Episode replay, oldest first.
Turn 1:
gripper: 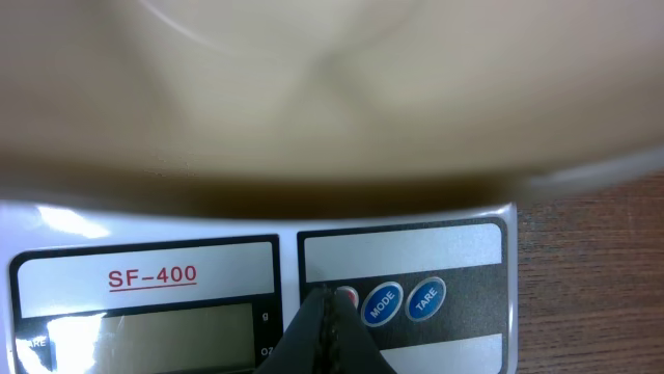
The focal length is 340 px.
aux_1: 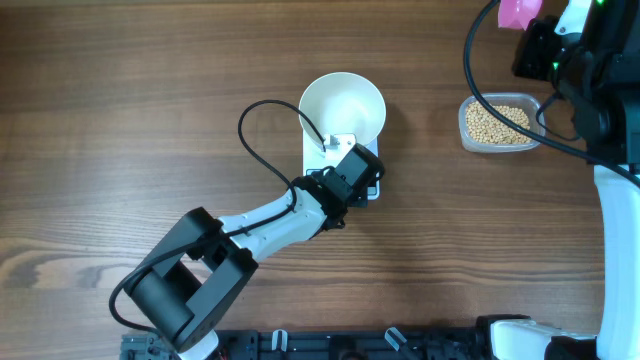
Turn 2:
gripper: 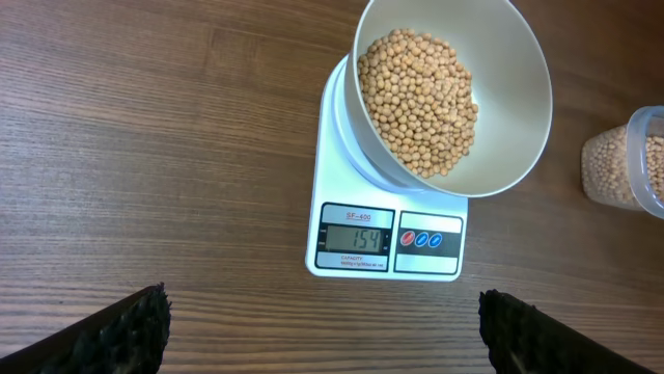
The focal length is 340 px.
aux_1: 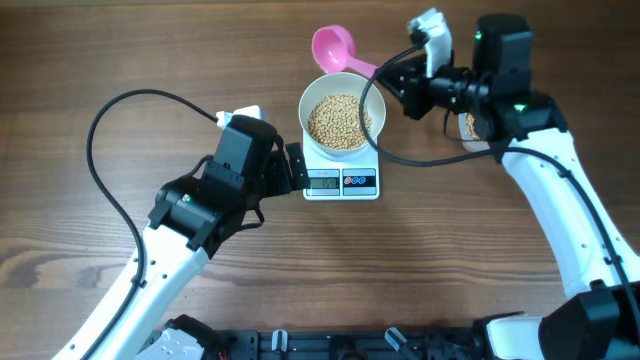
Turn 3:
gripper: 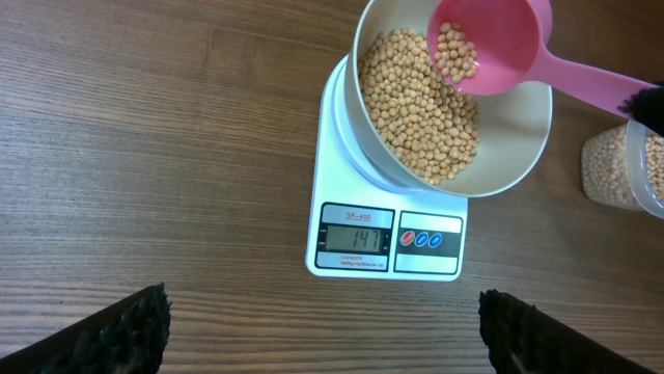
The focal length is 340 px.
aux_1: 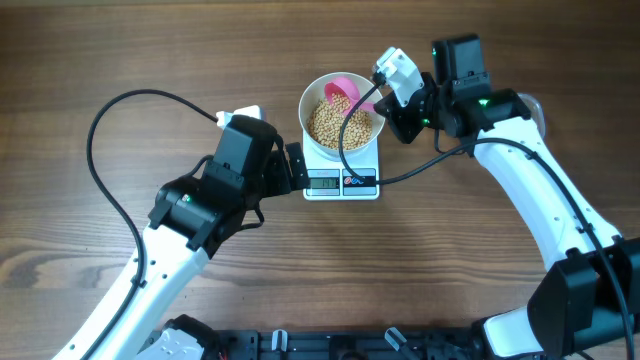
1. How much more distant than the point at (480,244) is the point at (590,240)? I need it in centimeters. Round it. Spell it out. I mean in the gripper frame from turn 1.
Three centimetres
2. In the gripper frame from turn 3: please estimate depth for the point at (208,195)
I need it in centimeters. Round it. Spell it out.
Twenty-seven centimetres
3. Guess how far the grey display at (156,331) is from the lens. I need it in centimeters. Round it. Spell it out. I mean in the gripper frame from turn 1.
Nine centimetres
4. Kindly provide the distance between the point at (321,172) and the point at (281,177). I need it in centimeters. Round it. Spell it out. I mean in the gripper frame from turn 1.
One centimetre
